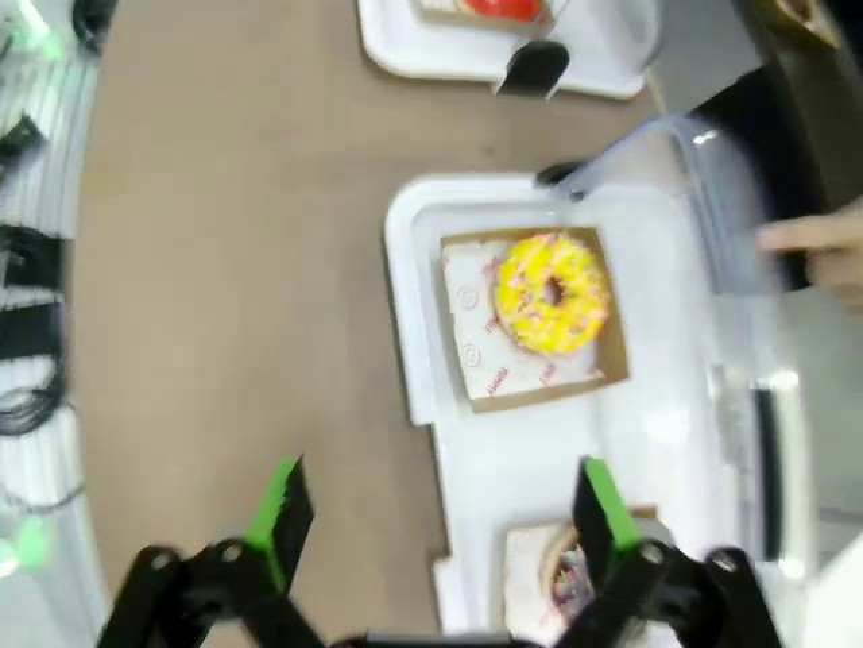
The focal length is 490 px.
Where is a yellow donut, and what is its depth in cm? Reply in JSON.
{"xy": [553, 297], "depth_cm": 36.6}
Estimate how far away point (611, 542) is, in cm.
9.8
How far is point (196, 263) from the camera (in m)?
0.332
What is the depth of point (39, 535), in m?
0.365
